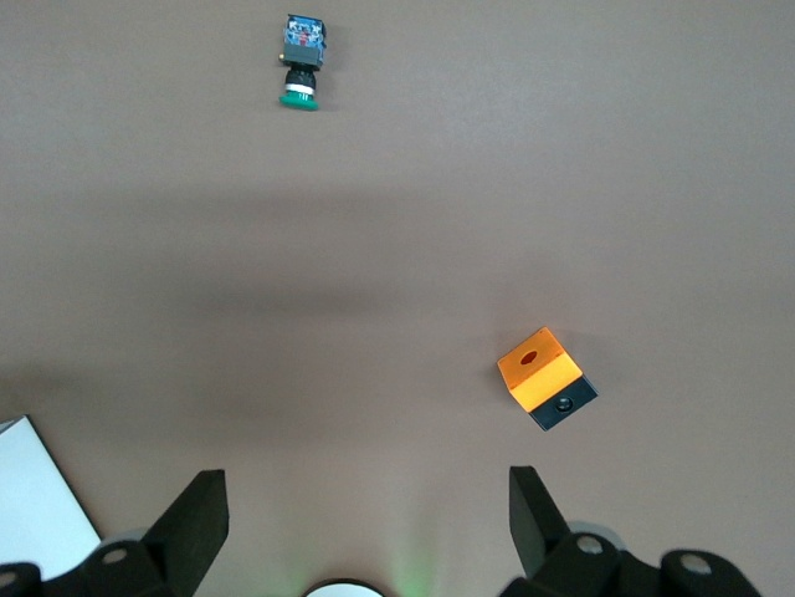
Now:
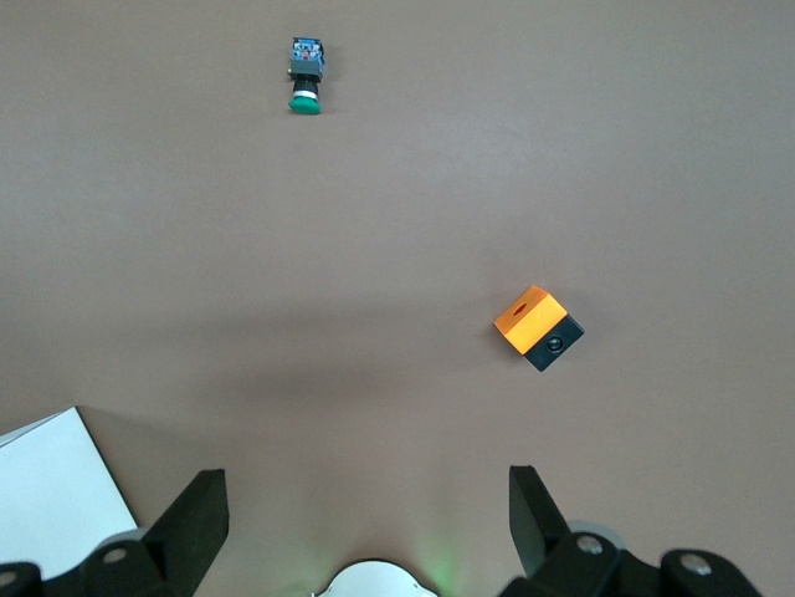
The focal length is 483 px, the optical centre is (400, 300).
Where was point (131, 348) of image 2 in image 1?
[89, 360]
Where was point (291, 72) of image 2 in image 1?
[284, 59]
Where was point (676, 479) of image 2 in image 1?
[666, 526]
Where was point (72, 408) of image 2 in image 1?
[24, 417]
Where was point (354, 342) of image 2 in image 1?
[341, 371]
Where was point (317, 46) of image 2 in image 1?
[317, 28]
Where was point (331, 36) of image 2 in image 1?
[335, 14]
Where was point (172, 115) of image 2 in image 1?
[134, 95]
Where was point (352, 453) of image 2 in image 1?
[331, 481]
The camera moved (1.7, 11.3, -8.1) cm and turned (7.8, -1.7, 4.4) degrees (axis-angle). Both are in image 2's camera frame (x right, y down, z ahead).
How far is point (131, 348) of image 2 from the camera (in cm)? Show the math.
Same point in image 1: (89, 360)
Lens distortion: small
With the camera's turn undone = (89, 360) rotated by (-7.8, 1.7, -4.4) degrees = (108, 450)
Disparity in y = 450 − 348 = 102 px
Pixels from centre = 450 − 300 = 150 px
Depth = (focal length × move down − pixels from centre × move ahead) ÷ disparity = (483 × 11.3 − 150 × (-8.1)) ÷ 102 = (5457.9 − (-1215)) ÷ 102 = 6672.9 ÷ 102 = 65.4 cm
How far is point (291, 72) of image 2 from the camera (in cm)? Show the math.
Same point in image 1: (284, 59)
Lens distortion: small
With the camera's turn undone = (284, 59) rotated by (-7.8, 1.7, -4.4) degrees = (290, 146)
Disparity in y = 146 − 72 = 74 px
Pixels from centre = 146 − 300 = -154 px
Depth = (focal length × move down − pixels from centre × move ahead) ÷ disparity = (483 × 11.3 − (-154) × (-8.1)) ÷ 74 = (5457.9 − 1247.4) ÷ 74 = 4210.5 ÷ 74 = 56.9 cm
